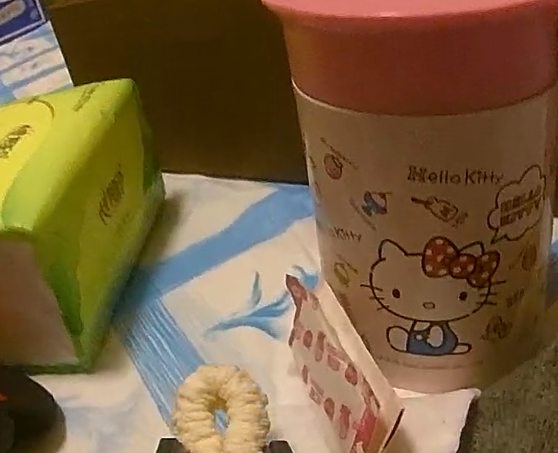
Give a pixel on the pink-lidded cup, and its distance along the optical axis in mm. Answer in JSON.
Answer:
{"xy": [425, 169], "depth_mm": 161}

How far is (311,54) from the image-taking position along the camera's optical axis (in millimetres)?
159

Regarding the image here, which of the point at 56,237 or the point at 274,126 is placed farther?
the point at 274,126

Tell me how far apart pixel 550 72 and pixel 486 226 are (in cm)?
4.8

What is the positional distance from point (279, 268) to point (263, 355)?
52 mm

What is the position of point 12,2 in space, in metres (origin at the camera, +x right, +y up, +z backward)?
(-0.412, 0.370, -0.866)

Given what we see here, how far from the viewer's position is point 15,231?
0.20 metres

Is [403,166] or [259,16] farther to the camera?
[259,16]

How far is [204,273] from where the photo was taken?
286mm

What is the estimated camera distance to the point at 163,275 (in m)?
0.29

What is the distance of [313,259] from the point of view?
0.920 feet

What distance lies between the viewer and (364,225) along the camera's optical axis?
0.591ft

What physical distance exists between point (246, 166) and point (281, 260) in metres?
0.08

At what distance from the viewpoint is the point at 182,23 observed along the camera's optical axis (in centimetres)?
30.2

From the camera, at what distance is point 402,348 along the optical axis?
0.655ft

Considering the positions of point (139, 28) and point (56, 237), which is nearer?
point (56, 237)

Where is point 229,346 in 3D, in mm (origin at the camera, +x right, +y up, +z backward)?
(-20, -49, -244)

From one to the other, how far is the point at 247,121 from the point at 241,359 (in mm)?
139
